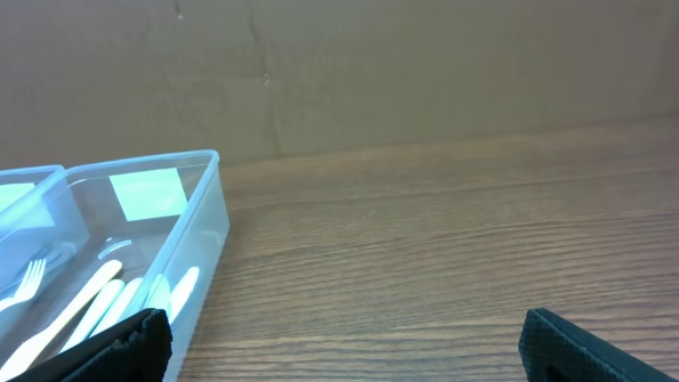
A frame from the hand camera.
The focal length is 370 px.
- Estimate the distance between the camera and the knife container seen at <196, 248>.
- About 34.0 cm.
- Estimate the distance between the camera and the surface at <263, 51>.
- About 55.2 cm.
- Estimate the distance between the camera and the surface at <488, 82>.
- About 57.6 cm.
